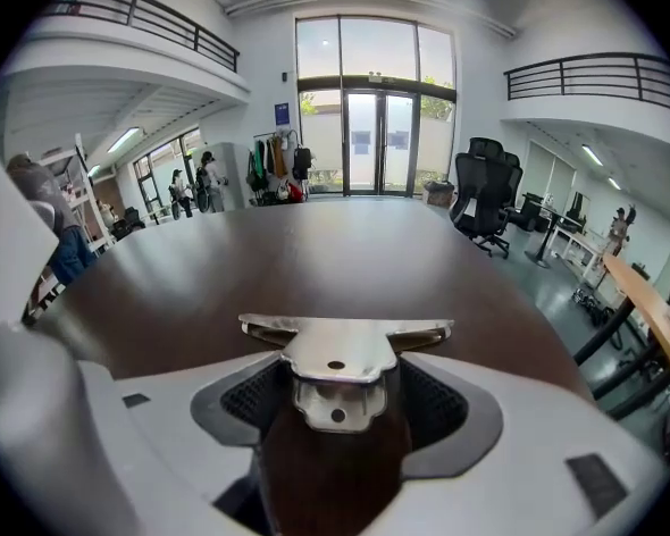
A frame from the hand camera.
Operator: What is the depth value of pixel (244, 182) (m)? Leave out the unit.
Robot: 3.41
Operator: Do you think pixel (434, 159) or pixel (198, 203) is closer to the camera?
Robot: pixel (198, 203)
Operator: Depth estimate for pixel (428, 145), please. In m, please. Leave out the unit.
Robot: 3.09
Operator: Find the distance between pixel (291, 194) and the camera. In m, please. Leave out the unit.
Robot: 3.43
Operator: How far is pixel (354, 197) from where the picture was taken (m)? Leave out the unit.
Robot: 3.89
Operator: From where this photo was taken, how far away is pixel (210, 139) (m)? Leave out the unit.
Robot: 2.81
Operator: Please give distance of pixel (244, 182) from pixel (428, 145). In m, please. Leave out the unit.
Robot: 4.27
